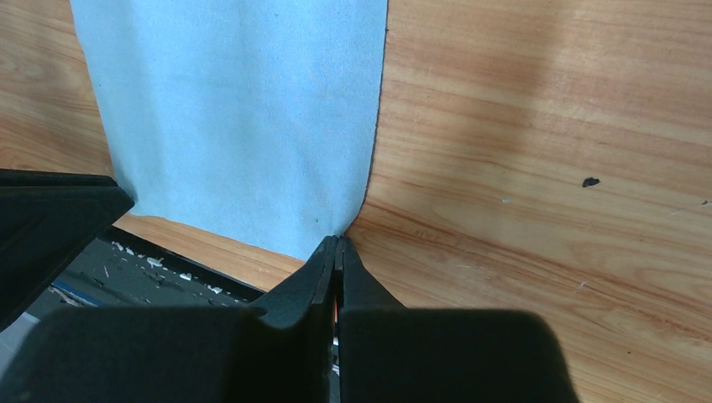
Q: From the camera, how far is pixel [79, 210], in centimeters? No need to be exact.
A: 16 cm.
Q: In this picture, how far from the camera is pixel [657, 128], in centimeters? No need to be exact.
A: 10 cm.
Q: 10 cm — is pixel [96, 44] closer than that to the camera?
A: No.
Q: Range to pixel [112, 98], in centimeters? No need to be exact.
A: 17 cm.
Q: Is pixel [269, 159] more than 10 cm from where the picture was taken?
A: Yes.
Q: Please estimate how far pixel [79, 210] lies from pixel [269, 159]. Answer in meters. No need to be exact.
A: 0.09 m.
